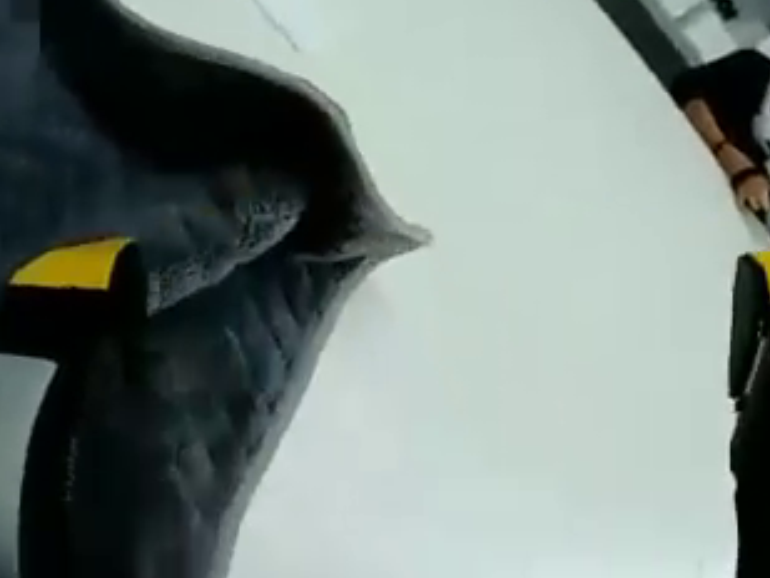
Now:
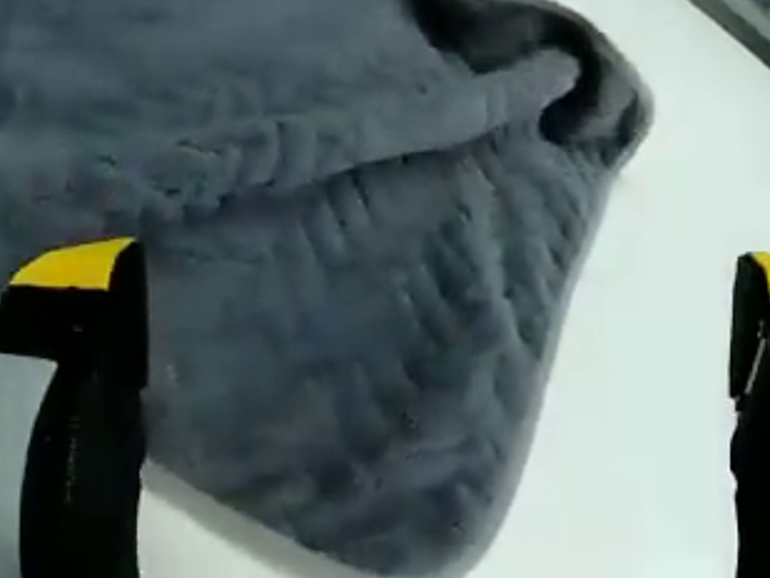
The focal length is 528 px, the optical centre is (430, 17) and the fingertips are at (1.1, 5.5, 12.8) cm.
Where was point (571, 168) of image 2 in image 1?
[260, 329]
